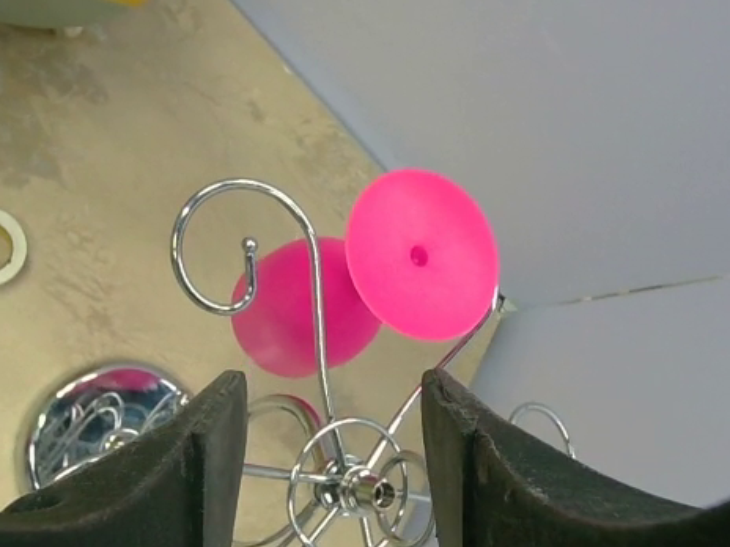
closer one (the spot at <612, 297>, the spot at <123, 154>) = spot at <123, 154>
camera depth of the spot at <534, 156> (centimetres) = 65
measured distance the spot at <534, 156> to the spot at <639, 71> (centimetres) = 14
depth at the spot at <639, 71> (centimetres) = 54
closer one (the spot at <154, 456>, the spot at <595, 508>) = spot at <595, 508>
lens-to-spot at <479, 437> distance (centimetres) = 10
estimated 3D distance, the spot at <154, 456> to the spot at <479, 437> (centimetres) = 5
